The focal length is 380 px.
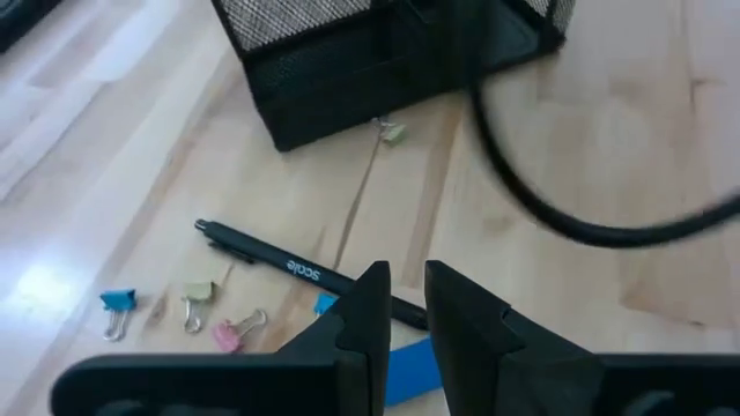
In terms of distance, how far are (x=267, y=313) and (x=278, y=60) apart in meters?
0.189

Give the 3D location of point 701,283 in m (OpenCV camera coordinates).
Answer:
(0.149, 0.033, 0.168)

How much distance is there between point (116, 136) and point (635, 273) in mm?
327

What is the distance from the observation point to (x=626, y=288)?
17.1cm

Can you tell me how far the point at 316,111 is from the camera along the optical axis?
8.95 inches

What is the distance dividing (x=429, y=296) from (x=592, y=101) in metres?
0.199

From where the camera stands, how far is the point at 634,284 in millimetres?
171

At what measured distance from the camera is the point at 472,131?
226 mm

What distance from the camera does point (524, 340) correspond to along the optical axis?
61 millimetres

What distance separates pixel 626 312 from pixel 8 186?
14.67 inches

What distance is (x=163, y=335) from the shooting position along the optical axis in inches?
7.26

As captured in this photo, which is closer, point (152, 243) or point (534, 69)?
point (152, 243)

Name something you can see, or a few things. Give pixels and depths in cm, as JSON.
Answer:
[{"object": "dark pen", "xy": [294, 268], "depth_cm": 18.5}]

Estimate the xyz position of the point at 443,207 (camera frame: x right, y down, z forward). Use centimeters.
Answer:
(3.8, -0.2, 20.3)

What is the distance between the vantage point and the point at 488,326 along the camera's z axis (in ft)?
0.219

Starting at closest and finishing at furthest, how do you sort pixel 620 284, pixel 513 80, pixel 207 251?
1. pixel 620 284
2. pixel 207 251
3. pixel 513 80

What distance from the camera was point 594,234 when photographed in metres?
0.185

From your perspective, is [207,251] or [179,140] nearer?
[207,251]
